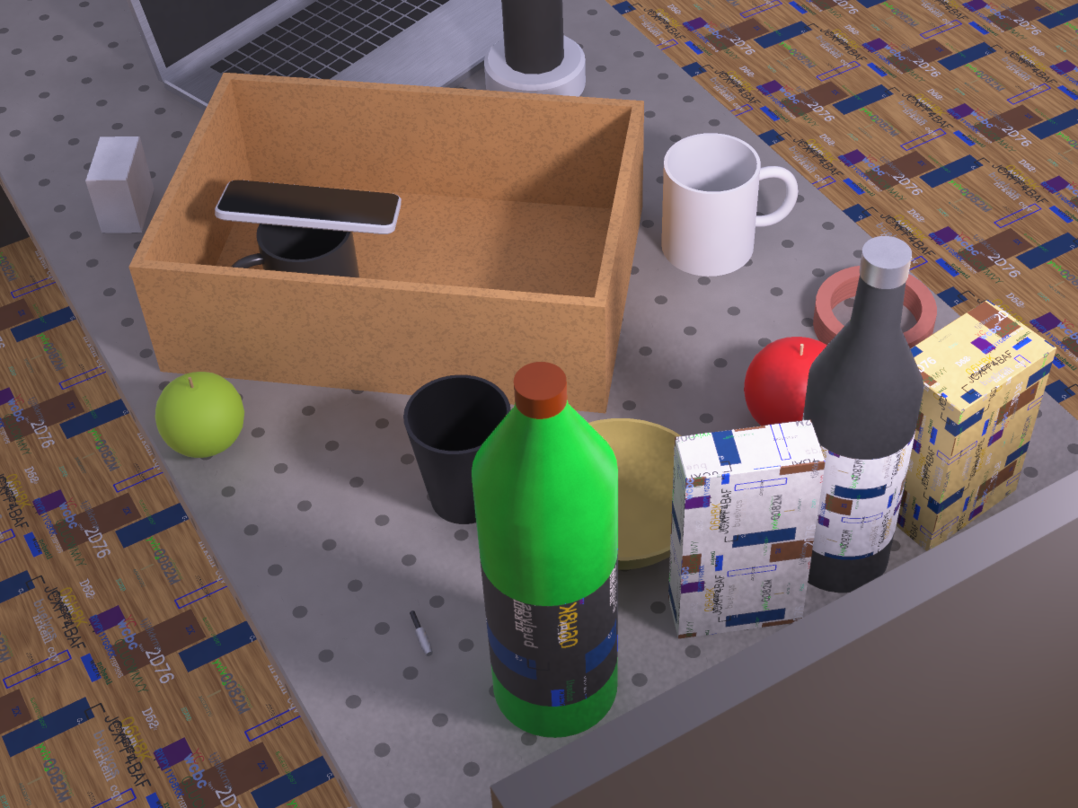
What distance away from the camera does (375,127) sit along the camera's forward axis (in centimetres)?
145.0

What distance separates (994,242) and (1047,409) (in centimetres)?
117.0

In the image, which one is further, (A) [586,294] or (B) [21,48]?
(B) [21,48]

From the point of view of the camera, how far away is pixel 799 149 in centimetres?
257.0

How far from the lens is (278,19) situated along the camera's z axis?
5.539ft

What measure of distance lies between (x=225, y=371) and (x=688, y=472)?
484mm

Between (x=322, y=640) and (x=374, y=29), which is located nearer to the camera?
(x=322, y=640)

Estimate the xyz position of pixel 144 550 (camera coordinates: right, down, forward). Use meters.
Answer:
(-0.508, 0.189, 2.064)

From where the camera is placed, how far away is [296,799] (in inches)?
71.41

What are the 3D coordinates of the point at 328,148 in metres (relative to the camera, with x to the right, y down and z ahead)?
(-0.194, -0.235, 1.477)

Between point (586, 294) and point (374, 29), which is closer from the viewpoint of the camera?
point (586, 294)

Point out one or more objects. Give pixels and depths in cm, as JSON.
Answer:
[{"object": "phone", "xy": [309, 206], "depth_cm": 134.1}, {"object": "cup", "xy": [453, 426], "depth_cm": 123.8}]

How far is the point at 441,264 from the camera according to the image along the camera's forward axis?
1433mm

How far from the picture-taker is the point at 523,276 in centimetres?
141.8

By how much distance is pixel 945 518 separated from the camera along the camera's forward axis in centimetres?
118.1

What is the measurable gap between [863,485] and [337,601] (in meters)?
0.39

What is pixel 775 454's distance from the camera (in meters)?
1.04

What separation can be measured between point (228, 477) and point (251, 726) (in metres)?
0.69
